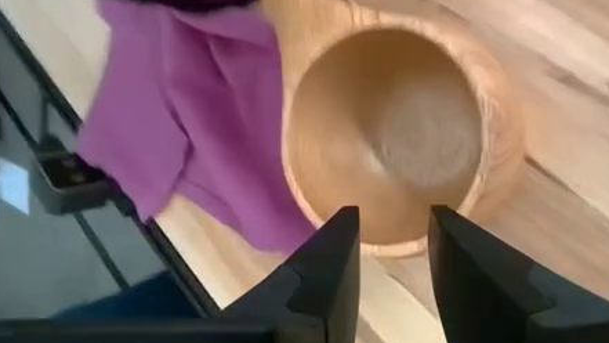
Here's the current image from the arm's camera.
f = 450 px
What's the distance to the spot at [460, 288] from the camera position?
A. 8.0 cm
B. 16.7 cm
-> A
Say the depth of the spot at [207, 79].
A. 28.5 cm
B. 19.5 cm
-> A
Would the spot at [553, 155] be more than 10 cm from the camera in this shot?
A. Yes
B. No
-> A
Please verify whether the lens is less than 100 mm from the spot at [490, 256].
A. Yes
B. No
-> A
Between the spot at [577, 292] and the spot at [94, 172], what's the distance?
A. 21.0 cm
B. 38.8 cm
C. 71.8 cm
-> B
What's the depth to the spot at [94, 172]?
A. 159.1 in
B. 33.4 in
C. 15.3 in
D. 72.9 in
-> C
